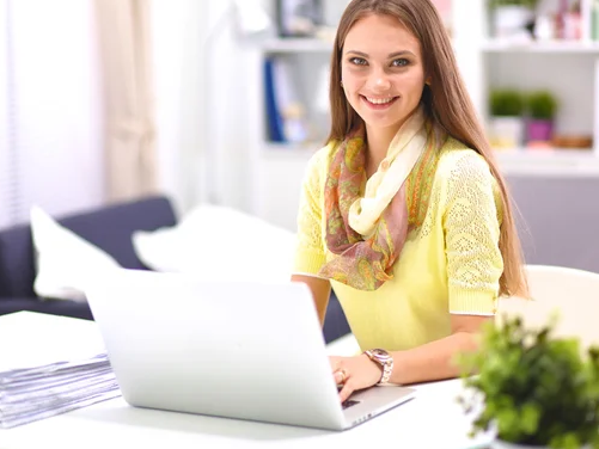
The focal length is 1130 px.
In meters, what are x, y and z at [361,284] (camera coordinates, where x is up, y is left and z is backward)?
(-0.10, -0.10, -1.87)

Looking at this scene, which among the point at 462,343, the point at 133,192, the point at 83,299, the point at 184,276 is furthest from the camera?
the point at 133,192

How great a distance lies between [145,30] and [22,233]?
4.15 ft

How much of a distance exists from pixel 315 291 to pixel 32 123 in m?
2.18

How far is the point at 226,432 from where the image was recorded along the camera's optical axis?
4.82 feet

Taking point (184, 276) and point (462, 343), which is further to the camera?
point (462, 343)

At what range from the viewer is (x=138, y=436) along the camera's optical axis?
147cm

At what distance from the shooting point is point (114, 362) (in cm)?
157

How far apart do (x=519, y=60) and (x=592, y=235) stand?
3.21ft

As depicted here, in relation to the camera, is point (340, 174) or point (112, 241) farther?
point (112, 241)

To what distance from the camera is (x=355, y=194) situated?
1944 mm

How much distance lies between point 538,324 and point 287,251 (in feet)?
5.97

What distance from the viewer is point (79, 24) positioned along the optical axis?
421cm

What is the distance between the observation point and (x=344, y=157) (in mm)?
1973

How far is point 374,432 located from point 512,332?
42 cm

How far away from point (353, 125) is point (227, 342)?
0.70m

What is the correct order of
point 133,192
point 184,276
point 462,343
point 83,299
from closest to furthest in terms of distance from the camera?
point 184,276
point 462,343
point 83,299
point 133,192

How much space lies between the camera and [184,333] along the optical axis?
1467 mm

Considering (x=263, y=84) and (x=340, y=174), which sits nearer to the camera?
(x=340, y=174)

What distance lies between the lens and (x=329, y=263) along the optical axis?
6.23 feet

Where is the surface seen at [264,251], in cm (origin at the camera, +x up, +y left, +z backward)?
(-9, 12, -393)

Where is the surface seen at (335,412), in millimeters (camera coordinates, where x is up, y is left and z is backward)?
(-238, -45, -1433)

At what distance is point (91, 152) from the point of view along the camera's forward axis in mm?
4333
